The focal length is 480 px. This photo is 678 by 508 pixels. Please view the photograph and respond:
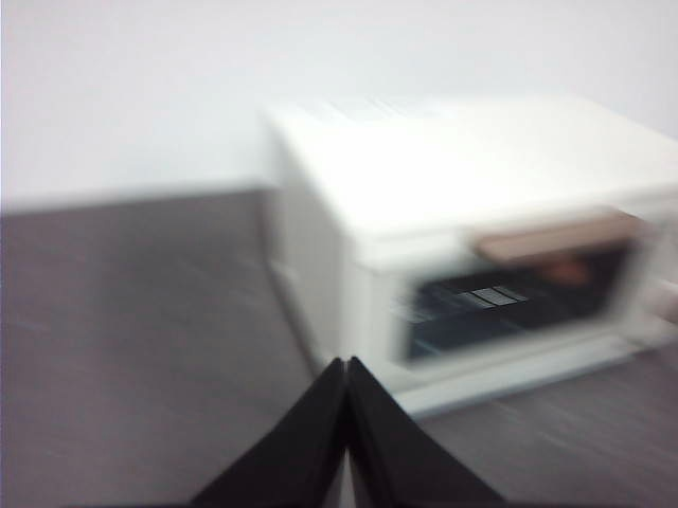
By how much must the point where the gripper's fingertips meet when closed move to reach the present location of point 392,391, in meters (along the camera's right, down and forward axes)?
(0.035, 0.080, 0.264)

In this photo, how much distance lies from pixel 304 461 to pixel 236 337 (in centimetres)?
44.0

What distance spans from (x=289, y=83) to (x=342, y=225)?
465 millimetres

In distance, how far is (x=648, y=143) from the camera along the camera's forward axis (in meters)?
0.444

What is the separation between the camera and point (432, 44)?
0.726m

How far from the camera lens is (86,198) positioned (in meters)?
0.699

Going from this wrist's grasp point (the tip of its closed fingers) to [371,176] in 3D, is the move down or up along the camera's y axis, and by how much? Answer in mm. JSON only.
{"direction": "up", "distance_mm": 87}

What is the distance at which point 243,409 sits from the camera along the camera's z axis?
42.4cm

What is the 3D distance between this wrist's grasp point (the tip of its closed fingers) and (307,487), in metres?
0.049

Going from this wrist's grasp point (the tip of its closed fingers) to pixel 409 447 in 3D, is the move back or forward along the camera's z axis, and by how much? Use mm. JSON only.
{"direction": "back", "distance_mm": 46}

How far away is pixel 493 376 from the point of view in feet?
1.399

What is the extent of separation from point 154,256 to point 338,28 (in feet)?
1.319

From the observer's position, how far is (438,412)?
0.438 metres

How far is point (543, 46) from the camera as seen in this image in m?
0.790

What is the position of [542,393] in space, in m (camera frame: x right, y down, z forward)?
(0.188, 0.133, 0.464)

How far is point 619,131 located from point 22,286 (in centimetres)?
65.2

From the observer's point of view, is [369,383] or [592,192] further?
[592,192]

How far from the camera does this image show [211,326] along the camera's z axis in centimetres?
51.0

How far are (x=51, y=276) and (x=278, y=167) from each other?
12.48 inches

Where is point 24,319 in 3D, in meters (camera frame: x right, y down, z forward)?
(-0.334, 0.067, 0.501)

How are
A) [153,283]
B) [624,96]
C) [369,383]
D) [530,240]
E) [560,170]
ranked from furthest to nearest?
[624,96] > [153,283] > [560,170] > [530,240] > [369,383]

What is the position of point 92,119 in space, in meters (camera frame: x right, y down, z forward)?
(-0.337, -0.180, 0.642)

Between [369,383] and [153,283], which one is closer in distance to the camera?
[369,383]

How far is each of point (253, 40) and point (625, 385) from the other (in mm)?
606

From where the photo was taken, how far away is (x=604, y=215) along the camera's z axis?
350mm

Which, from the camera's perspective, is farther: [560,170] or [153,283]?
[153,283]

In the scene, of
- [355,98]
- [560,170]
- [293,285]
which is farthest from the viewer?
[355,98]
